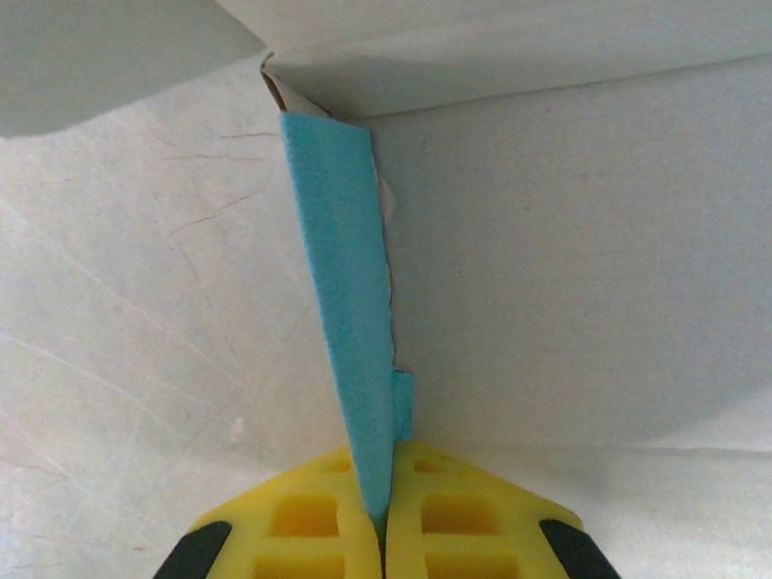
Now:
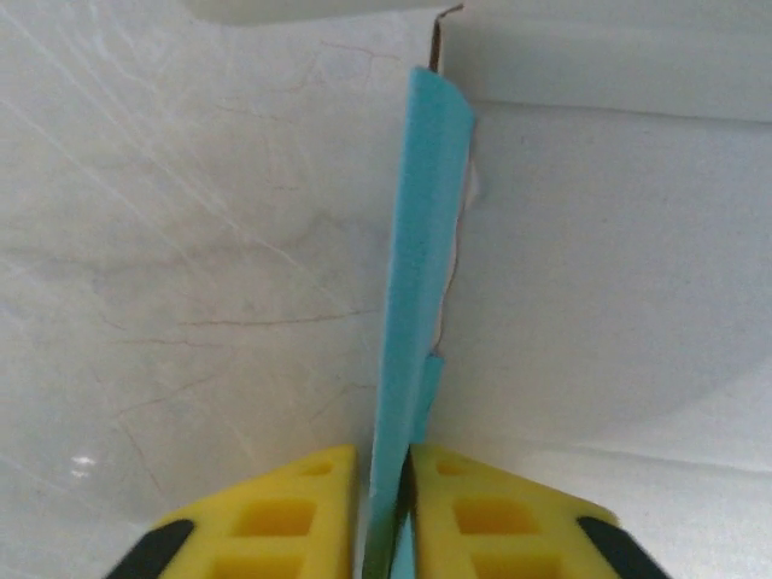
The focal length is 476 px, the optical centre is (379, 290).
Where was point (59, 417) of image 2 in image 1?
[126, 234]
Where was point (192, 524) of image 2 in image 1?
on the gripper
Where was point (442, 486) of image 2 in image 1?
on the gripper
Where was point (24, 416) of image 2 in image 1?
[99, 233]
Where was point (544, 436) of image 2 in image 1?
[635, 271]
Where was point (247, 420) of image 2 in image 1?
[290, 240]
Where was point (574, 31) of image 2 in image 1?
out of view
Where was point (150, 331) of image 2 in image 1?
[195, 145]
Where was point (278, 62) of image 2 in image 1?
out of view
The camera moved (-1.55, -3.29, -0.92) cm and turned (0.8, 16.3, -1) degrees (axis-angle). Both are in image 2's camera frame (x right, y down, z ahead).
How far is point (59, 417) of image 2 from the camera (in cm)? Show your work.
Match in image 1: (126, 234)
Lens distortion: small
Without the rotation = (126, 234) rotated by (-0.8, -16.3, 1) degrees = (-83, 222)
Disparity in y = 222 − 417 = -195 px
Pixels from centre = 222 − 290 = -68 px
Depth = (focal length × move down − pixels from centre × move ahead) / disparity = (476 × (-3.29) − (-68) × (-0.92)) / (-195) = (-1566.04 − 62.56) / (-195) = -1628.6 / (-195) = 8.4 cm
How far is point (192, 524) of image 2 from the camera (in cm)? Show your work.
Match in image 1: it moves with the camera, so can't triangulate
Depth by eye ≈ 6.3 cm
